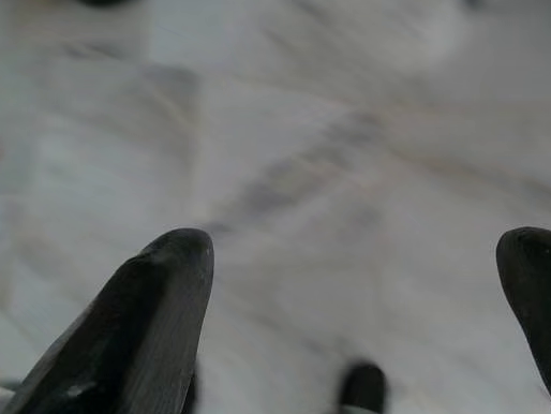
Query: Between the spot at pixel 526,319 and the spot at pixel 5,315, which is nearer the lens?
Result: That's the spot at pixel 526,319.
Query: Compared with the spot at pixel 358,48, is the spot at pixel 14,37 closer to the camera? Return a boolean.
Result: False
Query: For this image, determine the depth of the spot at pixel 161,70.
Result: It's about 33.8 inches away.
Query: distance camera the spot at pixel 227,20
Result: Its depth is about 33.7 inches.
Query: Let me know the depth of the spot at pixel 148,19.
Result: The depth is 34.9 inches.
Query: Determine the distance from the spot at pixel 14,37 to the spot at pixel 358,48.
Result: Roughly 28.8 inches.
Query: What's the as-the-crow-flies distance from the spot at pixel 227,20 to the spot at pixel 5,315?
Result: Approximately 27.9 inches.
